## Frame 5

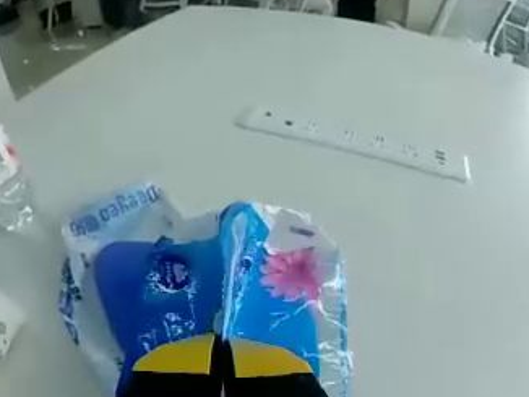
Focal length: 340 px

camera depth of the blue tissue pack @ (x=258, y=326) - 12.7 cm
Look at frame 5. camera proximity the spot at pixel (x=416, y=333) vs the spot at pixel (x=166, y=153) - The spot at pixel (x=416, y=333)
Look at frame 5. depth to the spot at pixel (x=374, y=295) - 25.5 cm
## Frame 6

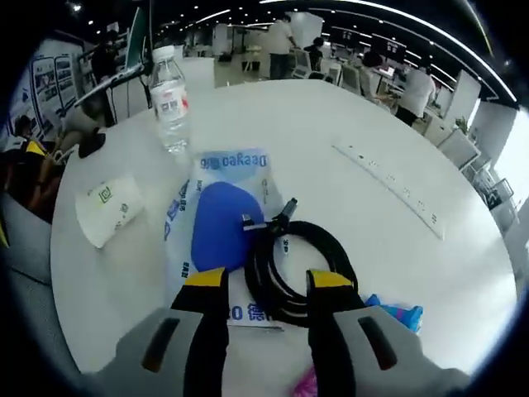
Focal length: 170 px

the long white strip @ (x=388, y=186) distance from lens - 25.4 cm
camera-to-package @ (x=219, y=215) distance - 17.5 cm
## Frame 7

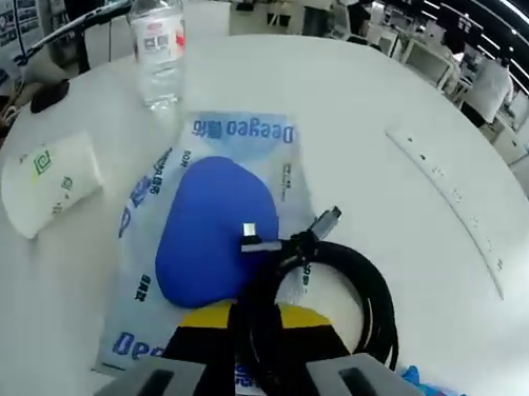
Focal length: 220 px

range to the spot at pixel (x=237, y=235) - 13.3 cm
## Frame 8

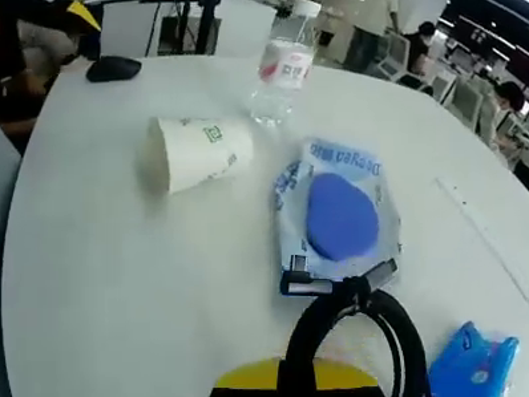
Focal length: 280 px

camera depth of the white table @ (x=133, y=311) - 16.3 cm
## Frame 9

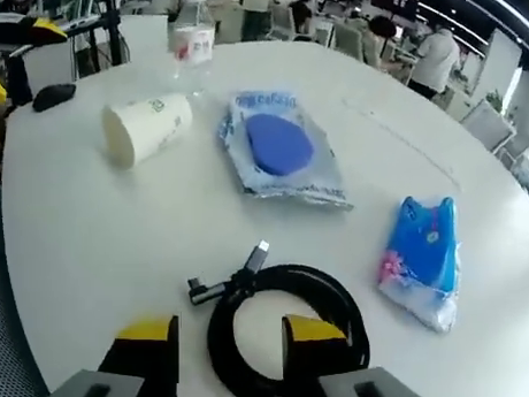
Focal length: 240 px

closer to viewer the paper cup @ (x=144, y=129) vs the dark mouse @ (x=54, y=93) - The paper cup
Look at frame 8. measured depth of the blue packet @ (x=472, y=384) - 14.3 cm
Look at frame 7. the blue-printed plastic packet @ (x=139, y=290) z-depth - 10.6 cm
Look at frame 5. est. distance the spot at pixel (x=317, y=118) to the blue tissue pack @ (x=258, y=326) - 35.3 cm
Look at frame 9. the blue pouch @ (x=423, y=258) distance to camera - 19.0 cm
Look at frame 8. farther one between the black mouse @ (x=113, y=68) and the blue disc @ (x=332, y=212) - The black mouse
